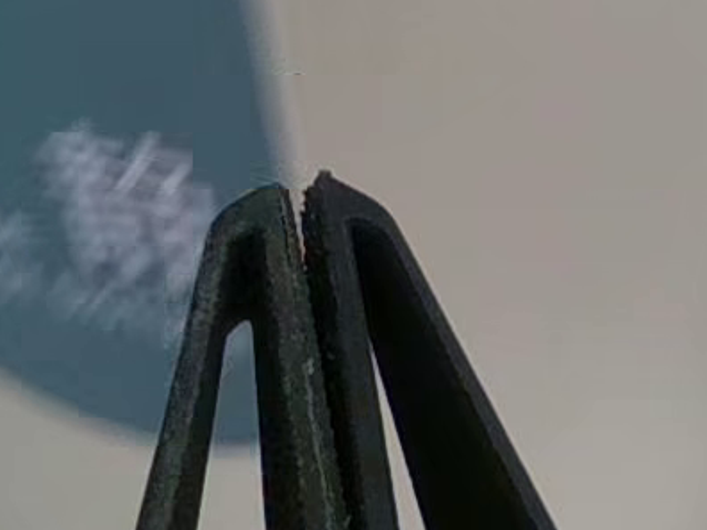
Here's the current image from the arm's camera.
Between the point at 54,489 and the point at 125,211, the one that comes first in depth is the point at 125,211.
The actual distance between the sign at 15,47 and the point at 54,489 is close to 15.8cm.
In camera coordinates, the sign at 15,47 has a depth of 15.7cm.
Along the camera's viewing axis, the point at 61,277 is 18.6cm out.
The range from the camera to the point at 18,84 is 16.1cm.
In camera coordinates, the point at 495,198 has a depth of 43.8cm.
